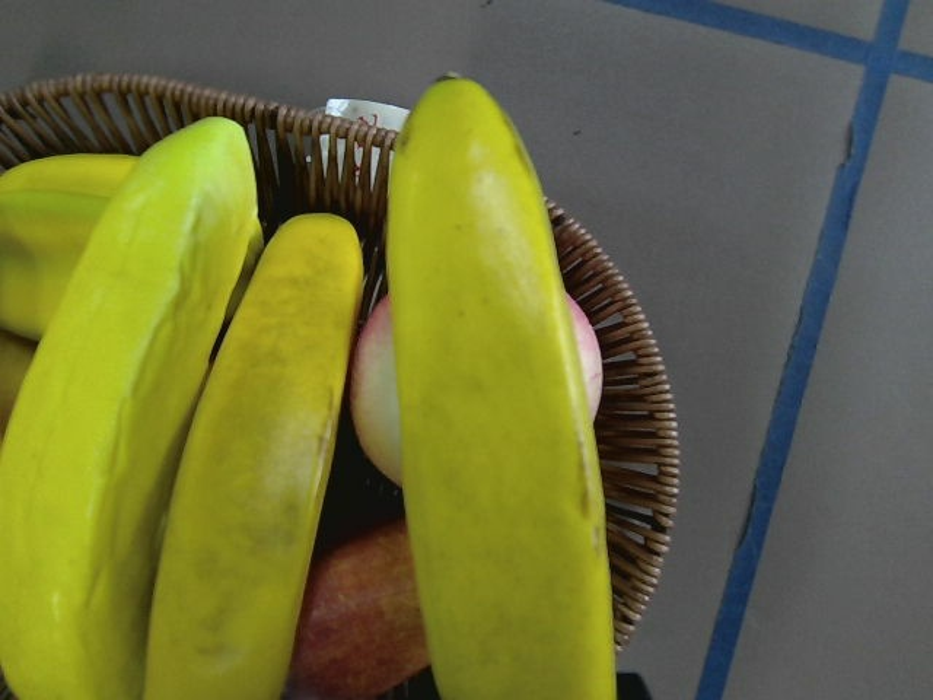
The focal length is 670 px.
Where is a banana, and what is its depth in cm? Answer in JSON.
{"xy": [500, 463], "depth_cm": 12.2}
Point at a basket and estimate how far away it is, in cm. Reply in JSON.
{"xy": [79, 113], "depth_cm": 24.3}
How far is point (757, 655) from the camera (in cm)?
27.0
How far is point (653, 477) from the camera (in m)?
0.233
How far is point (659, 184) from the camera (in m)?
0.274
